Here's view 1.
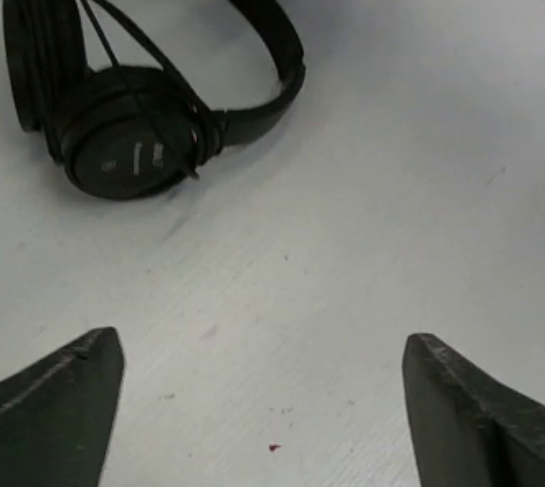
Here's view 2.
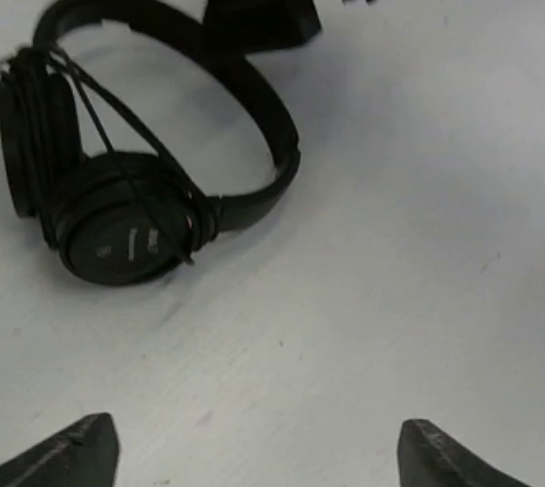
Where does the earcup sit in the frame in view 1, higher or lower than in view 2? higher
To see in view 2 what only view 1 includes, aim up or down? down
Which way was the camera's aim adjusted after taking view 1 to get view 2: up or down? up
